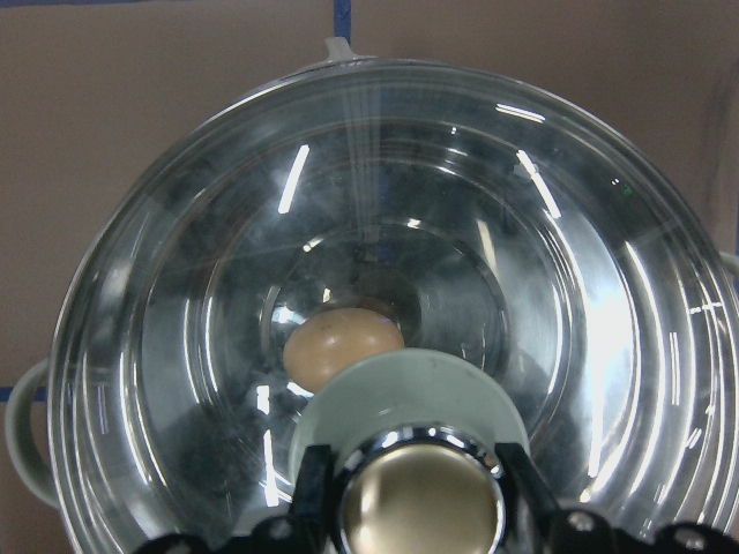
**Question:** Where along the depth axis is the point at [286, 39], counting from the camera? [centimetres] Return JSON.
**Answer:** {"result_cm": 30.7}

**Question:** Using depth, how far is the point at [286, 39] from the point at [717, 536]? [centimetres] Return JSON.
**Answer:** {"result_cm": 30.0}

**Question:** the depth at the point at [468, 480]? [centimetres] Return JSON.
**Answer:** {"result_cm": 13.2}

